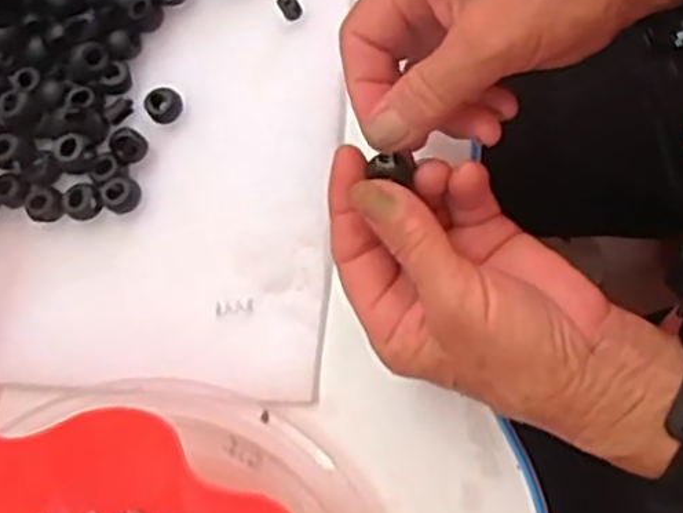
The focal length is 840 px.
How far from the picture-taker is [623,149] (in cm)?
52.4

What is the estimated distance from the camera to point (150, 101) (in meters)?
0.433

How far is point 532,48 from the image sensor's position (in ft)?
0.964

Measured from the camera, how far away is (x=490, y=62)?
11.59 inches

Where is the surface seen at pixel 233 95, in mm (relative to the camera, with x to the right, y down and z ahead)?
(-53, -82, 434)

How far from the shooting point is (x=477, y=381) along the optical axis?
0.322 metres

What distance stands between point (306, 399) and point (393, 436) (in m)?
0.043

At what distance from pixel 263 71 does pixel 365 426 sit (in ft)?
0.594

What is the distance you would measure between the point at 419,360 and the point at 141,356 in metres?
0.140

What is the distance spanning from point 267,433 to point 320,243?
0.287 feet

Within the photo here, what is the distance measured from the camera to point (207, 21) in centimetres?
44.2

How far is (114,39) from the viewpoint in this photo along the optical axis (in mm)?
440

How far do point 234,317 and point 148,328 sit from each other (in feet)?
0.129

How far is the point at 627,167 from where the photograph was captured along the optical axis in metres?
0.529

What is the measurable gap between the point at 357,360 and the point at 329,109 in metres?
0.122

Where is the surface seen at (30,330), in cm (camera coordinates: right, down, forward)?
(-14.2, 3.1, 43.7)

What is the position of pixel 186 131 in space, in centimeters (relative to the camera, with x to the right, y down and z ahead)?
(-7.5, -6.4, 43.5)

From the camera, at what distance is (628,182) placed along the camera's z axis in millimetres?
532
